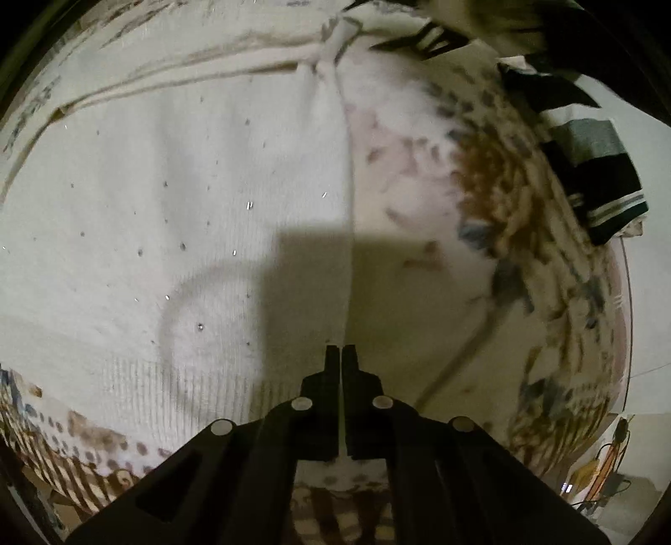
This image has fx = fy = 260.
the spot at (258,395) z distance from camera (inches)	5
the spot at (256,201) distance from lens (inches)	6
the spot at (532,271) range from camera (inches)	8
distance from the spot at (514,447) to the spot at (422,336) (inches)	7
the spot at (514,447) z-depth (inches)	6
